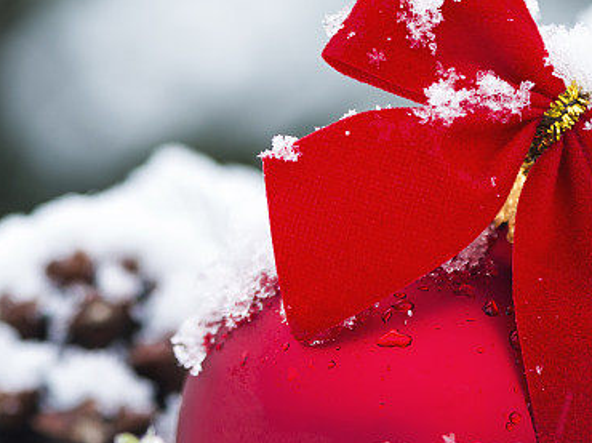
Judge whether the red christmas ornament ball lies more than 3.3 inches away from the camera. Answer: Yes.
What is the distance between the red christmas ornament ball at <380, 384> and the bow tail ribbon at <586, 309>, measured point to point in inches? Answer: About 1 inch.
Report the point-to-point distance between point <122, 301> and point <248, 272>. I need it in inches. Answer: About 3 inches.
